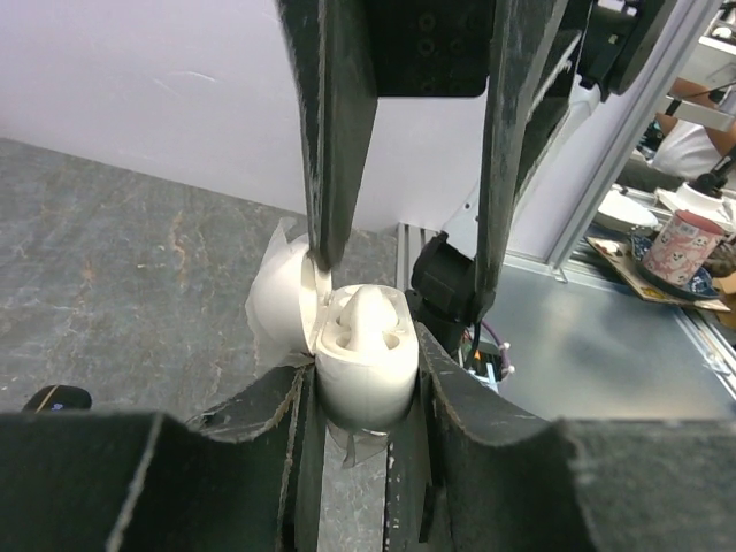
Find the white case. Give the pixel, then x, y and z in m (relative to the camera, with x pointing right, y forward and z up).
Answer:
(366, 374), at (-0.002, 0.097, -0.021)

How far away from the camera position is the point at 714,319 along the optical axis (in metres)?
0.830

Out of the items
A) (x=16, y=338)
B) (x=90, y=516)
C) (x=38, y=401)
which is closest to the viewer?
(x=90, y=516)

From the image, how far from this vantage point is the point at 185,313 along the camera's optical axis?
0.508 m

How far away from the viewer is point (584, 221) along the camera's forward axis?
76.5 cm

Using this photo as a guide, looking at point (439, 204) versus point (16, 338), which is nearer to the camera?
point (16, 338)

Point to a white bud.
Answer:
(368, 313)

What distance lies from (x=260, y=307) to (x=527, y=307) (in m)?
0.648

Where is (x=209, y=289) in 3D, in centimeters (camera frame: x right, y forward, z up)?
(-20.2, 55.1, -1.4)

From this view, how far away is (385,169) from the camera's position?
29.96 inches

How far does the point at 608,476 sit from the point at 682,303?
93.6 centimetres

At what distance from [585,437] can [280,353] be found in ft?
0.284

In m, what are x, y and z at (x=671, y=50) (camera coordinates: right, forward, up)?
(0.417, 0.627, 0.321)

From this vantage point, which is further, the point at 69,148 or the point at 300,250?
the point at 69,148

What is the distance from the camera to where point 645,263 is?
0.855m

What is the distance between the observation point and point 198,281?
1.829 feet

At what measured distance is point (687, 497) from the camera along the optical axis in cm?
3.1

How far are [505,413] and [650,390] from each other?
655 mm

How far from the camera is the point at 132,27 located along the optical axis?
2.145ft
